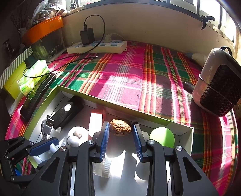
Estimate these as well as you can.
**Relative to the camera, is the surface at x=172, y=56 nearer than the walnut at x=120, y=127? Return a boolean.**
false

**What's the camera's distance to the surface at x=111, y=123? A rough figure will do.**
~12 centimetres

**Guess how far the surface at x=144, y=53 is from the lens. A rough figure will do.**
~28 centimetres

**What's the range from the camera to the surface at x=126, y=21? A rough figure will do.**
~28 centimetres

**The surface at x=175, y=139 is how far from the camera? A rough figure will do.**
~12 centimetres

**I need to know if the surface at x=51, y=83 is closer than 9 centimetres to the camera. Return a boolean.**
false

